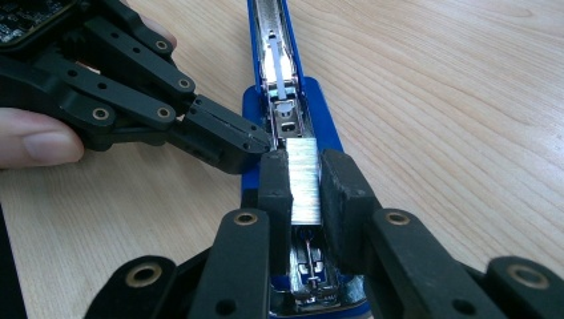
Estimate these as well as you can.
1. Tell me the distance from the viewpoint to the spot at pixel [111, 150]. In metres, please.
0.180 m.
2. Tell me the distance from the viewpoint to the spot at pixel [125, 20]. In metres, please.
0.122 m.
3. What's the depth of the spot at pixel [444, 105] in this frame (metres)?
0.170 m.
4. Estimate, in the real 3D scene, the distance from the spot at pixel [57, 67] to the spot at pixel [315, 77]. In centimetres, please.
14.0 cm.
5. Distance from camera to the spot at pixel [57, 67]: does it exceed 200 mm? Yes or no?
No.
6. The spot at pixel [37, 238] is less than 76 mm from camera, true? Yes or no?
No.
